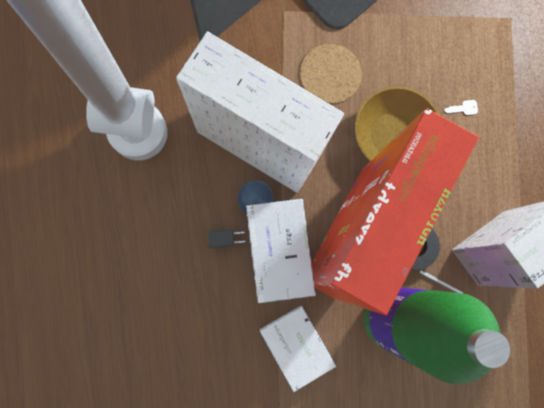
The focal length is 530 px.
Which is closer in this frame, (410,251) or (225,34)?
(410,251)

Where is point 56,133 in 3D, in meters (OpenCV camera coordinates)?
(-0.313, -0.102, 0.770)

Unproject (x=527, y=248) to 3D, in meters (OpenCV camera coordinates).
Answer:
(0.292, 0.050, 0.606)

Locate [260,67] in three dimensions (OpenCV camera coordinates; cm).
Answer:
(-1.2, -14.5, 56.4)

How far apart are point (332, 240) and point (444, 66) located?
0.348 metres

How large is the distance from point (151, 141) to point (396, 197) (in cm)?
38.9

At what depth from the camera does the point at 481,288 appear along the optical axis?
76.2 cm

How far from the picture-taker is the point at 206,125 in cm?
69.4

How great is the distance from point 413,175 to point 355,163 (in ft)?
0.978

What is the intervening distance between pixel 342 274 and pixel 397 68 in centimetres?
44.5

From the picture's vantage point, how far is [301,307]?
0.724 meters

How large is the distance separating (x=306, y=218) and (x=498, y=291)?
0.964 feet

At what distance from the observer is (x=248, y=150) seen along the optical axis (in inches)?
27.15

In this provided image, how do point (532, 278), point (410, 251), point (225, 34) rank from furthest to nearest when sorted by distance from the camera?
point (225, 34) > point (532, 278) > point (410, 251)

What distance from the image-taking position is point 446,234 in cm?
77.0

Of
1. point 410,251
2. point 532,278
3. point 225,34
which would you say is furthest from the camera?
point 225,34

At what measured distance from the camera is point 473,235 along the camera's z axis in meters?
0.755

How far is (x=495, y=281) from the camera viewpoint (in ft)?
2.286

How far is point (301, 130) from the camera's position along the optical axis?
0.557 m

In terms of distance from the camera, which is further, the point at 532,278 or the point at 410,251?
the point at 532,278

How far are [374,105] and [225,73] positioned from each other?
289 millimetres

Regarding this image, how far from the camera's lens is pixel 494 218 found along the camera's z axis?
77.3cm
